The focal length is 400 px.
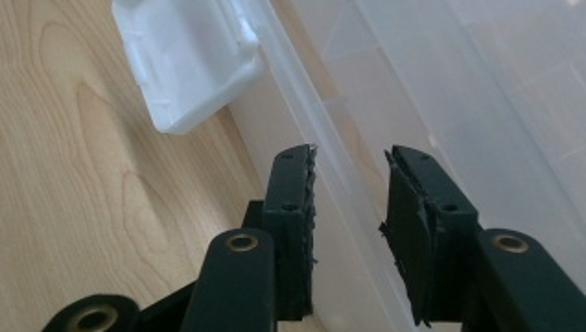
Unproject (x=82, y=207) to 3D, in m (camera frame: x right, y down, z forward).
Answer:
(-0.099, 0.019, 0.194)

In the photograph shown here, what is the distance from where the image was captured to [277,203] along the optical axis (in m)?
0.078

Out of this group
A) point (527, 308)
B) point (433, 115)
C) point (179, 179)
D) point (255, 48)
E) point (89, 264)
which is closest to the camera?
point (527, 308)

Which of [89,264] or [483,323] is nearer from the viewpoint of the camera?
[483,323]

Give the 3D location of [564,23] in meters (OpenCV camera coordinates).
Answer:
(0.187, -0.098, 0.260)

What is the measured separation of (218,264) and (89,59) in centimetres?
19.9

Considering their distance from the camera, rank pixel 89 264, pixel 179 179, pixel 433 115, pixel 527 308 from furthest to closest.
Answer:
pixel 433 115, pixel 179 179, pixel 89 264, pixel 527 308

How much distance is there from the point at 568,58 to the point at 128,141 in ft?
0.916

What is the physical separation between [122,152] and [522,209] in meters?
0.218

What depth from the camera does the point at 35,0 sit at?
228 mm

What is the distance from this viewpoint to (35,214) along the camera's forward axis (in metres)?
0.188

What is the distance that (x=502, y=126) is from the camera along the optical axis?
232mm

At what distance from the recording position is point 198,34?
149mm

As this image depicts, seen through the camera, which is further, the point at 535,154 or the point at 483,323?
the point at 535,154

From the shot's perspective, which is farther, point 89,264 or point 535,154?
point 535,154

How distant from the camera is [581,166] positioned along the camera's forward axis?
232 millimetres

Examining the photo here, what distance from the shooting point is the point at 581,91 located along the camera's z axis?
0.249 m

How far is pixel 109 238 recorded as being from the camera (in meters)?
0.191

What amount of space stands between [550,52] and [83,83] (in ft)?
0.940

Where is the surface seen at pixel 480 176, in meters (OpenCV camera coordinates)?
(0.106, 0.006, 0.221)

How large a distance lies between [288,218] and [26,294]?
157 millimetres

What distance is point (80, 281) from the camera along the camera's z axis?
0.598ft

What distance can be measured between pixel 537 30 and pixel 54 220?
0.305 metres
